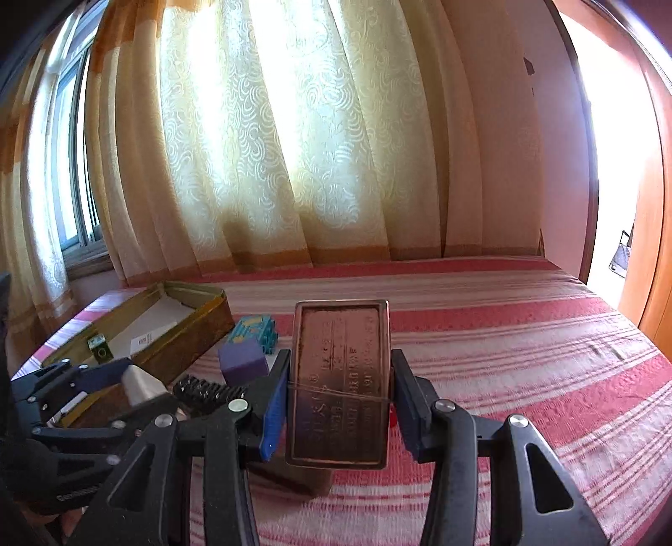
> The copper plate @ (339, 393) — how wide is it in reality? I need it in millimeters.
About 39 millimeters, judging by the image.
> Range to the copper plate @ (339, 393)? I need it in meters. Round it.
Maybe 0.10 meters.
